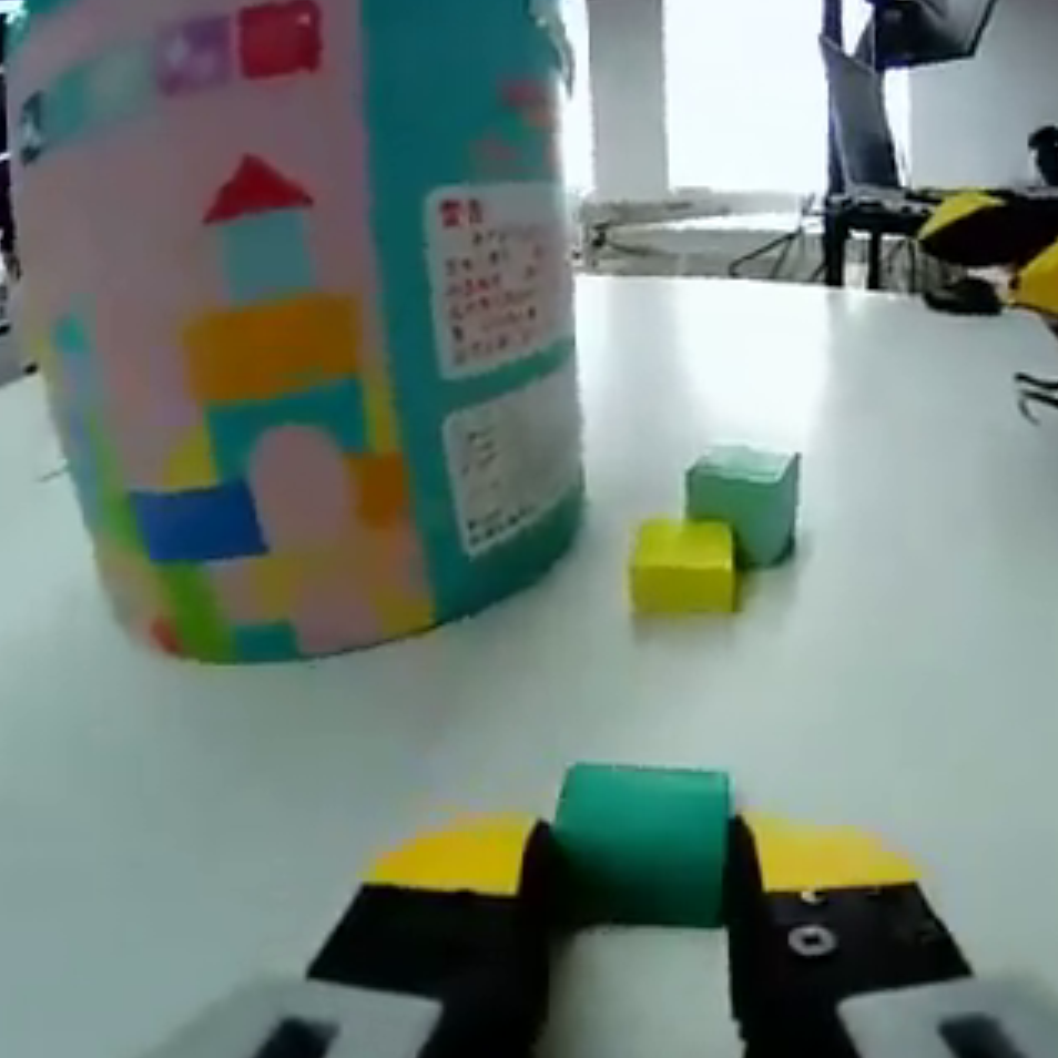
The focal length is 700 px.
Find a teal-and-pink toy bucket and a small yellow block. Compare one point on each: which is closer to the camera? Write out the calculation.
Teal-and-pink toy bucket: pixel (291, 88), depth ≈ 11.9 cm
Small yellow block: pixel (683, 570), depth ≈ 19.0 cm
Depths: 11.9 < 19.0
Closer to the camera: teal-and-pink toy bucket
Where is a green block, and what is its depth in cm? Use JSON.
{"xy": [637, 830], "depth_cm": 11.2}
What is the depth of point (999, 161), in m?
3.539
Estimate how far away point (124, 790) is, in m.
0.128
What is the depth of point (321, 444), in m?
0.156
